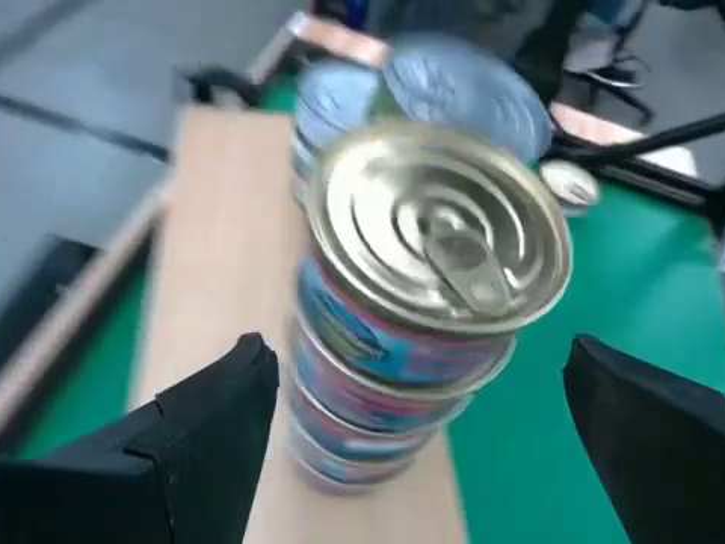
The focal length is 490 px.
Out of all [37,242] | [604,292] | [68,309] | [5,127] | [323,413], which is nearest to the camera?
[323,413]

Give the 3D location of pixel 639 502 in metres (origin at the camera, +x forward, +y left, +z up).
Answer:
(0.079, -0.046, -0.038)

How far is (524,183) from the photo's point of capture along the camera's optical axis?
0.172 metres

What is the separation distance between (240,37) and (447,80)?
2.312 metres

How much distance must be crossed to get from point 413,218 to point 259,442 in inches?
3.61

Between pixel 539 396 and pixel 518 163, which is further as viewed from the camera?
pixel 539 396

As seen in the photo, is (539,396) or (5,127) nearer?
(539,396)

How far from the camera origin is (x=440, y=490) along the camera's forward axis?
307mm

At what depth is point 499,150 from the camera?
0.176 metres

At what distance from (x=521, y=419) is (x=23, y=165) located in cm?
174.2

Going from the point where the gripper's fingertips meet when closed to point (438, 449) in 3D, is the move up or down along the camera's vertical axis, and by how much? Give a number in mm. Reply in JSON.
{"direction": "down", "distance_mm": 98}

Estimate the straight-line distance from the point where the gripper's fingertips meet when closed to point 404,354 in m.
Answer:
0.048

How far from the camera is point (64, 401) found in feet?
1.370

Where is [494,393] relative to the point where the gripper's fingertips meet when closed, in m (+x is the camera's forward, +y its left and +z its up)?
(0.406, -0.128, -0.109)

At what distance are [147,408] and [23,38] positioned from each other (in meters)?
2.470

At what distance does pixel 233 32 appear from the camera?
2.242 m

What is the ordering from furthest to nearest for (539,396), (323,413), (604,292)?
(604,292) → (539,396) → (323,413)

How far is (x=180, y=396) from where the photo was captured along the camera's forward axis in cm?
7.6

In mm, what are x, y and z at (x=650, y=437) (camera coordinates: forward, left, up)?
(75, -45, -26)

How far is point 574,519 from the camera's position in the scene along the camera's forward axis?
45.4cm

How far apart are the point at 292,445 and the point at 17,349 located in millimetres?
304

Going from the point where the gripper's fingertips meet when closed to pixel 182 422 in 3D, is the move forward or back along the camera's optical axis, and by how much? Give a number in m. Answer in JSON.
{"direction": "back", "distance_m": 0.042}

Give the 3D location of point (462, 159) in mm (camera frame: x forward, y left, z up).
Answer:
(173, -36, 40)

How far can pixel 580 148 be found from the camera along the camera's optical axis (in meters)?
0.754

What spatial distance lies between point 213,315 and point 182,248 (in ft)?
0.203

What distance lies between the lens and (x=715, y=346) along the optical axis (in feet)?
1.995

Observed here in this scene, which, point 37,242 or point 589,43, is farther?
point 589,43
